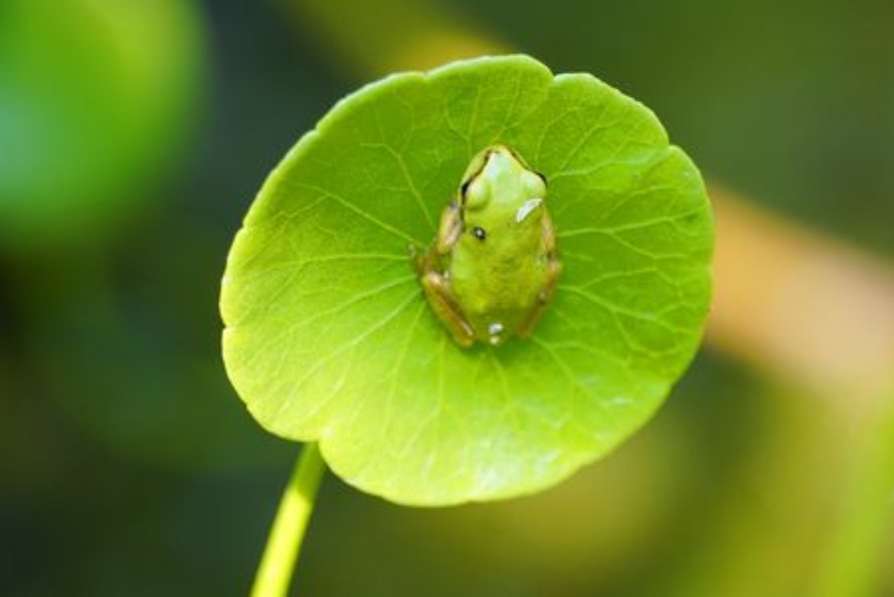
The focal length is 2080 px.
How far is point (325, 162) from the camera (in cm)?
17.4
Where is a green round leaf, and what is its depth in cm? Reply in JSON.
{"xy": [377, 315], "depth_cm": 19.1}
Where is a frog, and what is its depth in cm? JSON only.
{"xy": [492, 253], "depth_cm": 19.9}
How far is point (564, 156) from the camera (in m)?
0.183
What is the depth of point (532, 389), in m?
0.197
